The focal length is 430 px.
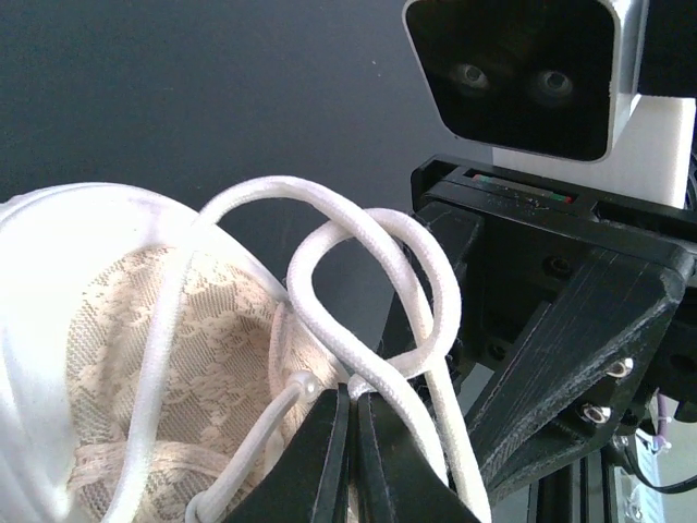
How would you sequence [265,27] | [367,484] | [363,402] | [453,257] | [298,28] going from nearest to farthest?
[367,484] → [363,402] → [453,257] → [265,27] → [298,28]

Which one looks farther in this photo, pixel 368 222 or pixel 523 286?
pixel 523 286

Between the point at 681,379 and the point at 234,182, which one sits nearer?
the point at 681,379

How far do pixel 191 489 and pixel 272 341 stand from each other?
0.147ft

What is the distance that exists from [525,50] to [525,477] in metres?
0.100

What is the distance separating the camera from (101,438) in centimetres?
9.0

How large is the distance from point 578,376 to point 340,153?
220 millimetres

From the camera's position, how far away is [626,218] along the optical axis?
4.49 inches

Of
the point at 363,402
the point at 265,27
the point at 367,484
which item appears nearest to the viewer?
the point at 367,484

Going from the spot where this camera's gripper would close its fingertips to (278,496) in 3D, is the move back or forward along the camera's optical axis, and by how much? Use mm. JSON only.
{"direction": "back", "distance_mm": 43}

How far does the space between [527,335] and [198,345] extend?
0.089 m

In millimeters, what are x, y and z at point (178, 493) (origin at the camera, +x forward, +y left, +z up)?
(92, 37, -49)

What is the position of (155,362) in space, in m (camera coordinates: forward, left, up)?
(0.094, 0.043, -0.022)

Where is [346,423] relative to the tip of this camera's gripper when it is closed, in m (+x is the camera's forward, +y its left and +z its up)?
(-0.022, 0.001, 0.006)

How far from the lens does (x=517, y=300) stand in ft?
0.417

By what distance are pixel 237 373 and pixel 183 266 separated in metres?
0.040

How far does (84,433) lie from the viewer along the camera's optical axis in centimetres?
8.8

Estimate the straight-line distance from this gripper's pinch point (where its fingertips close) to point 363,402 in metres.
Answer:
0.016

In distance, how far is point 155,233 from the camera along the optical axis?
11.3 cm

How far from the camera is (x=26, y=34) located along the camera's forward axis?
17.0cm

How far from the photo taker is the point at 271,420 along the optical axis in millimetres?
108

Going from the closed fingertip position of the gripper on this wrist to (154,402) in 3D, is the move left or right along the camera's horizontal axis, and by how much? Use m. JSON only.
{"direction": "left", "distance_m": 0.042}

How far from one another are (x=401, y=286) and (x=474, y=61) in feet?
0.166

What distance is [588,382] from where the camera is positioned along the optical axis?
93 millimetres

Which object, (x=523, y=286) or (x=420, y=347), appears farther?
(x=523, y=286)

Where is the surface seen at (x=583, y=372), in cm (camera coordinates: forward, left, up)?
(8.9, -4.9, -2.2)

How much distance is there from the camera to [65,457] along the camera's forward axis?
0.277 ft
